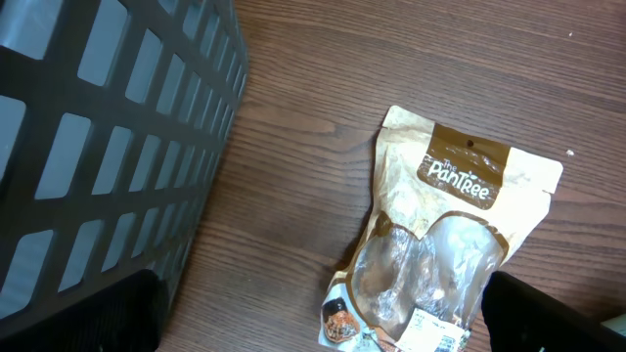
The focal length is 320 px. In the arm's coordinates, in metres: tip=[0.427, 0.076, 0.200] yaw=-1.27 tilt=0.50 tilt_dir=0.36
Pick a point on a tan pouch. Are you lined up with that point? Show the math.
Tan pouch: at (464, 189)
Where the gripper would land: (321, 223)
Error right in the picture ≈ 0.125 m
Error up in the picture ≈ 0.035 m
Picture right, in the arm's axes = (cos(yaw), sin(yaw)) = (cos(-1.27), sin(-1.27)) = (0.296, -0.955)
Picture up, in the arm's axes = (-sin(yaw), cos(yaw)) = (0.955, 0.296)
Move = error right × picture right + error up × picture up = 0.125 × (0.296, -0.955) + 0.035 × (0.955, 0.296) = (0.070, -0.109) m
Goal = tip + move = (0.427, 0.076) + (0.070, -0.109) = (0.497, -0.033) m
Distance to move = √(0.070² + (-0.109)²) = 0.130 m
Lined up (within 0.02 m)? 0.130 ≥ 0.02, so no
